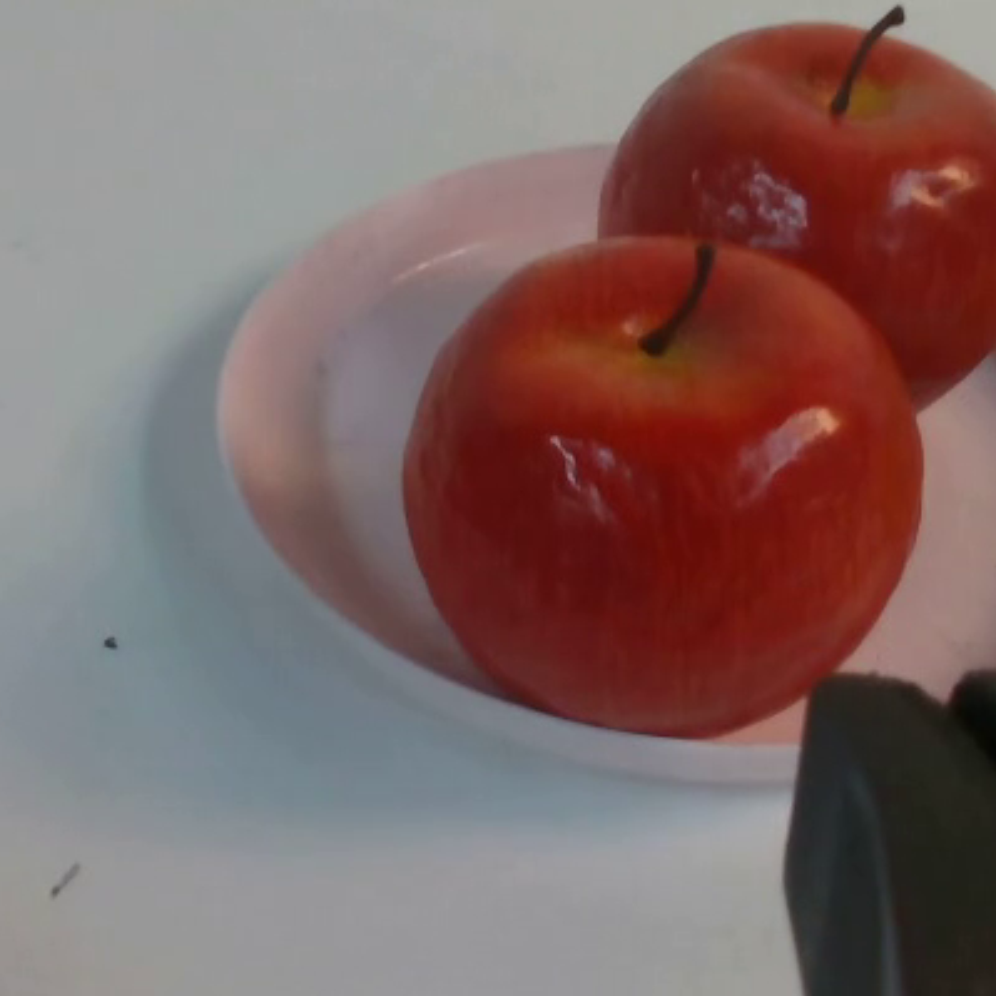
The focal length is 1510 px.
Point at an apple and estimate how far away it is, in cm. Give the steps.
Location: (666, 449)
Edges: (407, 449), (918, 522)
Apparent size = sqrt((918 - 407)^2 + (522 - 449)^2) = 516 px
Physical size: about 7.9 cm
Distance from the camera = focal length * physical size / apparent size = 1510 * 7.9 / 516 = 23.1 cm
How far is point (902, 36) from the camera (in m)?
0.45
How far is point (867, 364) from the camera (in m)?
0.23
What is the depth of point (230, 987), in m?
0.23
